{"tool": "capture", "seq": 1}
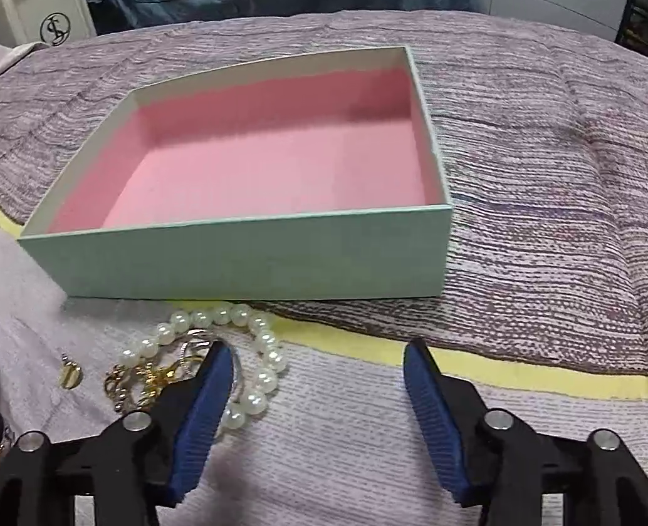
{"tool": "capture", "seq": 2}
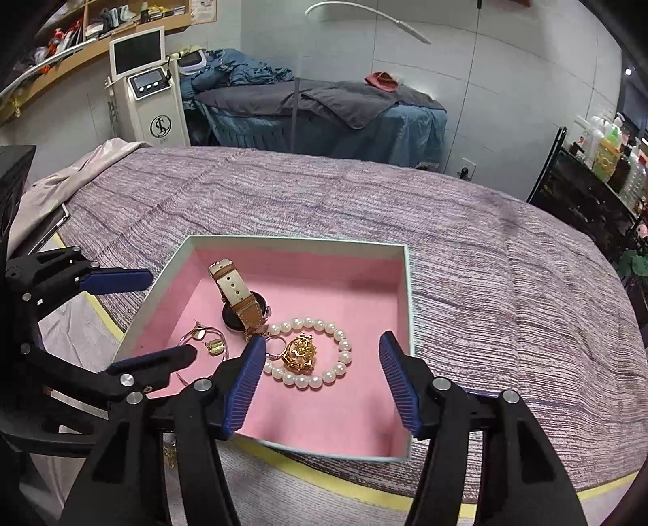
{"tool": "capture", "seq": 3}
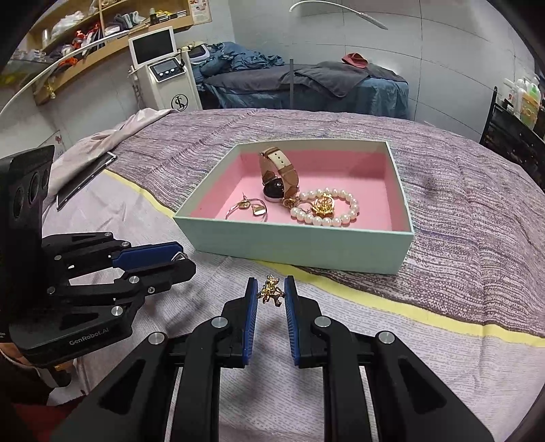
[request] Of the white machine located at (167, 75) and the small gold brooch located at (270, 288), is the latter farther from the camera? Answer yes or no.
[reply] no
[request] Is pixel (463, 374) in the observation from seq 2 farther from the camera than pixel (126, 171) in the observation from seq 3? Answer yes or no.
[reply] no
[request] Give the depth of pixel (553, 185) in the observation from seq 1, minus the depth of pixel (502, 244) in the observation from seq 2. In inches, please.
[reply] -2.3 inches
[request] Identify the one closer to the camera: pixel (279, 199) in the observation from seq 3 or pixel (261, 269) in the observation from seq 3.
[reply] pixel (261, 269) in the observation from seq 3
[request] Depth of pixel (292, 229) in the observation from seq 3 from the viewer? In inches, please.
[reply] approx. 5.6 inches
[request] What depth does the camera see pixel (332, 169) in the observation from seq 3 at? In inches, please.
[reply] approx. 9.9 inches
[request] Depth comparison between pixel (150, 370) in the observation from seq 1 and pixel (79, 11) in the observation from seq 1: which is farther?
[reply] pixel (79, 11) in the observation from seq 1
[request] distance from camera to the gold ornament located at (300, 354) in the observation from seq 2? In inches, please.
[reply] approx. 6.8 inches
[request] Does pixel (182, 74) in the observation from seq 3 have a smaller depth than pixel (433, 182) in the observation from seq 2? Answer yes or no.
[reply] no
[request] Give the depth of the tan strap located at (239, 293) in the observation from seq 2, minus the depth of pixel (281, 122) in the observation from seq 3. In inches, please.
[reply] -10.0 inches
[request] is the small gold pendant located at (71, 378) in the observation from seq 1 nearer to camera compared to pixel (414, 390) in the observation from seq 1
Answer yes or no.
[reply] no
